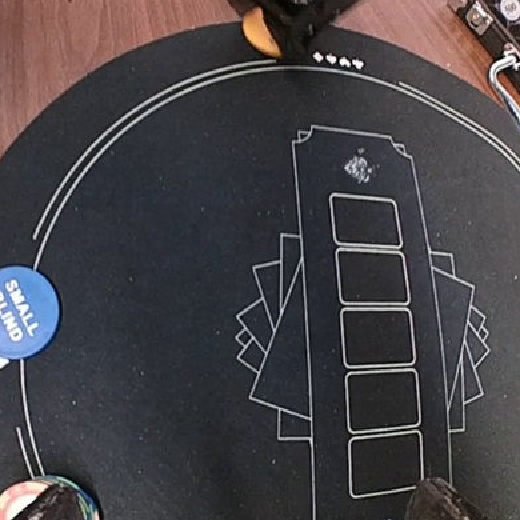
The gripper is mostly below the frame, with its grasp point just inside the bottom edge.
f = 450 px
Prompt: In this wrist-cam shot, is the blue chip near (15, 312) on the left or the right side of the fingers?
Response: Should be left.

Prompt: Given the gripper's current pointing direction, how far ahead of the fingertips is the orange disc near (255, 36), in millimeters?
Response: Around 257 mm forward.

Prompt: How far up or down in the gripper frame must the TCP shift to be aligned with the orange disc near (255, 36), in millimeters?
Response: It's 121 mm up.

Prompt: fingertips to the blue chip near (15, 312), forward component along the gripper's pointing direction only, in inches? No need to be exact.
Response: 5 in in the pointing direction.

